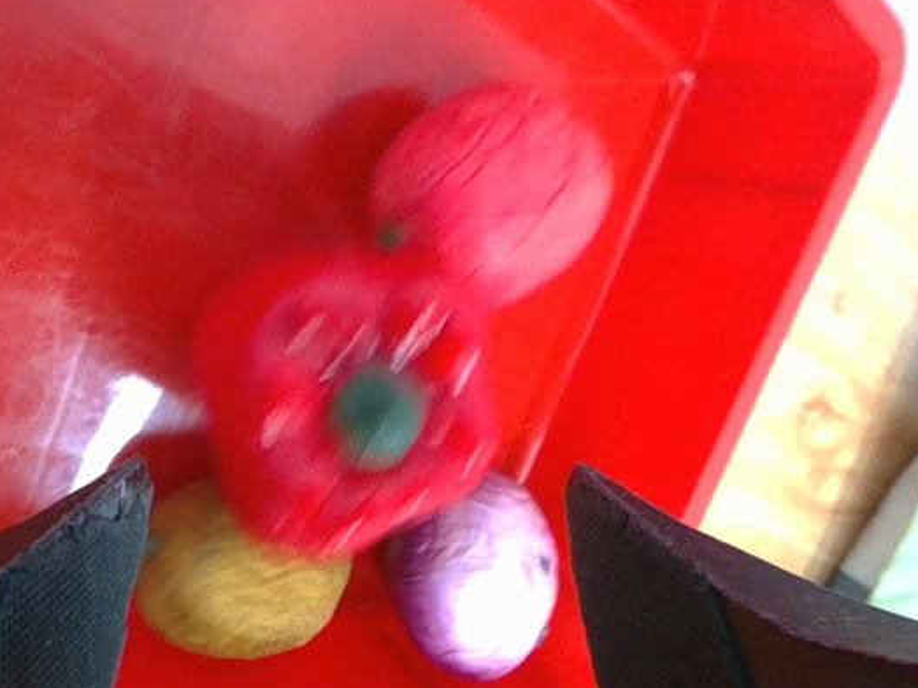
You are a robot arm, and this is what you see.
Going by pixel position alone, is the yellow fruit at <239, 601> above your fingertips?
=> No.
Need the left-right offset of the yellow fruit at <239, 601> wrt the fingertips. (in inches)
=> Best guess: 1.4 in left.
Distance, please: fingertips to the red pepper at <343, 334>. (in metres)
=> 0.046 m.
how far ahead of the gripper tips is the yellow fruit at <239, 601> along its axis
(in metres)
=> About 0.010 m.
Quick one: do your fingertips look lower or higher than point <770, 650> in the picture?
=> The fingertips are higher in the picture.
